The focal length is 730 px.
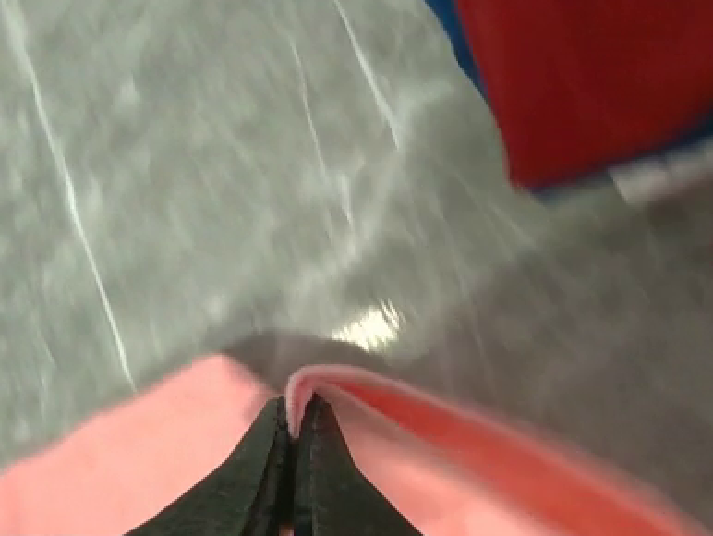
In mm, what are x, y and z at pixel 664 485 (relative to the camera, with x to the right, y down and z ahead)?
(90, 63, 210)

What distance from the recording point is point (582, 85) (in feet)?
0.520

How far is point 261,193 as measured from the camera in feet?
0.789

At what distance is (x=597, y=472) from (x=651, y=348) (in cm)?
4.0

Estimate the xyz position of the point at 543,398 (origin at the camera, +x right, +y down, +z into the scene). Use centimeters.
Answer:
(5.6, 3.9, 21.8)

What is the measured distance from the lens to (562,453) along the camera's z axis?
0.217 metres

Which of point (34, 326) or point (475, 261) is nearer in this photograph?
point (475, 261)

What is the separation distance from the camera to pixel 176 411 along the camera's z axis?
9.87 inches

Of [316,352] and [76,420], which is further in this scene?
[76,420]

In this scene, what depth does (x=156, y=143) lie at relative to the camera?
0.820 ft

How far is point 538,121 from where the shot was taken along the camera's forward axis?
166 mm

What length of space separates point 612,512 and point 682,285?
68 millimetres

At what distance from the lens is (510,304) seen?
220 millimetres

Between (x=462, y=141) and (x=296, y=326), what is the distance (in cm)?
7.8

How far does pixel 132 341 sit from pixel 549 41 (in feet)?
0.565

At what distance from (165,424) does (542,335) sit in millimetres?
133

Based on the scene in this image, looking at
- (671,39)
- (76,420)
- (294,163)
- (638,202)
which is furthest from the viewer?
(76,420)

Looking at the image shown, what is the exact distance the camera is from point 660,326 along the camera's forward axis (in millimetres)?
209

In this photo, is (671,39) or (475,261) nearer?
(671,39)

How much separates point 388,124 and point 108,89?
10.1 cm

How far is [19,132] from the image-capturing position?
0.265m

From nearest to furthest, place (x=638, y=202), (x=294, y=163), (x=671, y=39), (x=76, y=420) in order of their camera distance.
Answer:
(x=671, y=39), (x=638, y=202), (x=294, y=163), (x=76, y=420)

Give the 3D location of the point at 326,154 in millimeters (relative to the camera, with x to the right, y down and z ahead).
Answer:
(-10, -36, 234)
